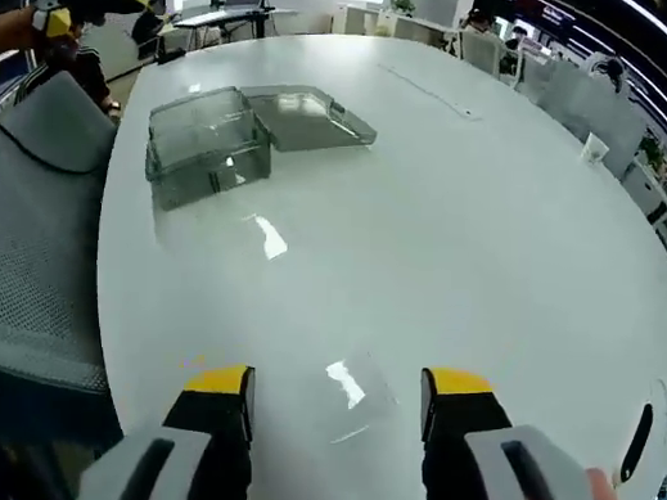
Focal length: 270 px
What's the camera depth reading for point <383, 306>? 7.3 inches
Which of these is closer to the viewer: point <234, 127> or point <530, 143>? point <234, 127>
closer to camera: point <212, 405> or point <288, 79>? point <212, 405>
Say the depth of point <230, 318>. 6.6 inches
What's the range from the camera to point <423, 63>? 25.2 inches
